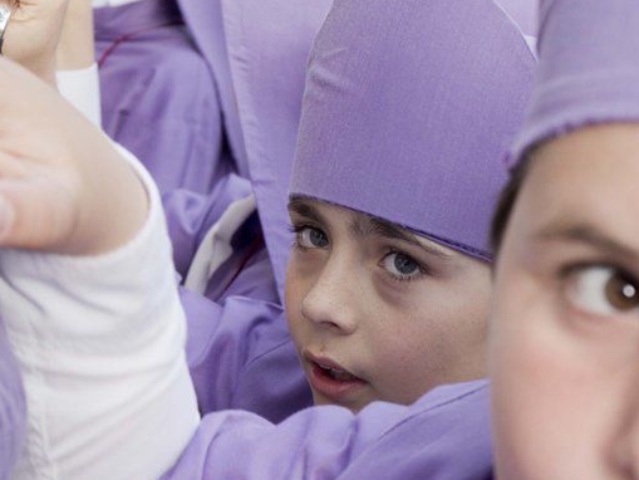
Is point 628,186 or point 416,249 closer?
point 628,186

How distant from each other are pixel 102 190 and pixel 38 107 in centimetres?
5

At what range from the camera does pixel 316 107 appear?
135cm

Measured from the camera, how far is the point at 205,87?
1.96 meters

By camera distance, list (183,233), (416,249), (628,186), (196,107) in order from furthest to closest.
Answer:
(196,107) → (183,233) → (416,249) → (628,186)

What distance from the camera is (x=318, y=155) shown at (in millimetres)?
1317

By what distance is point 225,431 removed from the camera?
2.67ft

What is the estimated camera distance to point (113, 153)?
2.14 feet

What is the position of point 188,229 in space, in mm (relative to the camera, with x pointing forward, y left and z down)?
(1611, 142, -12)

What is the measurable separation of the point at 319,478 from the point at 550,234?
282 mm

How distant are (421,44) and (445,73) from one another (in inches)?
1.3

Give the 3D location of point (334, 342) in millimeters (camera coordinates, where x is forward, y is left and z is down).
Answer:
(1240, -13, 86)

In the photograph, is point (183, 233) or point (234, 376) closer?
point (234, 376)

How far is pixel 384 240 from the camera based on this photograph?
1.29m

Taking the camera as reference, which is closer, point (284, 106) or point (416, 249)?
point (416, 249)

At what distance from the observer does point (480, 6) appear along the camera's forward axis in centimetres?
131

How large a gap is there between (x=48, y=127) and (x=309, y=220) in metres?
0.75

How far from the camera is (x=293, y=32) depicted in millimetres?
1645

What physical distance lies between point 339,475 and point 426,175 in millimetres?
528

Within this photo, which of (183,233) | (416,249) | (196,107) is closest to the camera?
(416,249)

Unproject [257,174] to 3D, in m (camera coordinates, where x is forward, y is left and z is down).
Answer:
(1.57, 0.07, -0.07)

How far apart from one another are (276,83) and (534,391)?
1097mm

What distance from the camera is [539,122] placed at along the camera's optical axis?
60 centimetres
